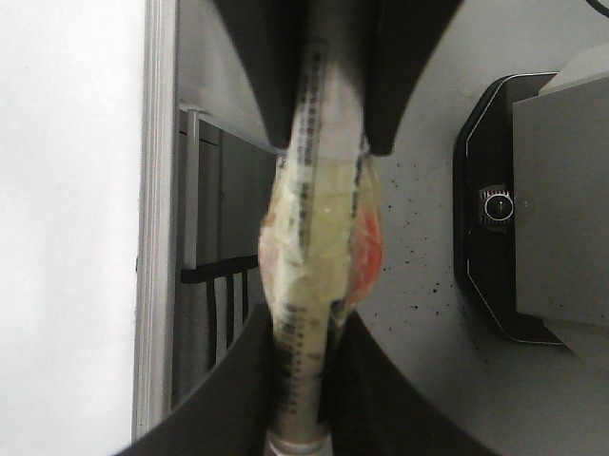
Prompt: Is the camera closer to the spot at pixel column 526, row 433 than to the spot at pixel column 546, row 199?
Response: no

Prompt: The spot at pixel column 423, row 346 is how far from the camera, in inches? Number only.
Response: 40.0

Prompt: Estimate depth: the spot at pixel column 100, row 106. Measure in inches. Number only.
Response: 10.2

Prompt: Depth estimate for the spot at pixel column 383, row 309, please. Measure in inches. Number only.
Response: 40.8

Prompt: distance the spot at pixel column 383, row 309 and the spot at pixel column 541, row 351
Measure in inches. Number only.
Response: 12.7

Prompt: I want to know how far the spot at pixel column 49, row 337 is from the camera. Measure in inches. Number only.
Response: 9.5

Prompt: how far away is the spot at pixel column 541, row 351 from the camera in this shot
Measure in inches. Number only.
Response: 37.8

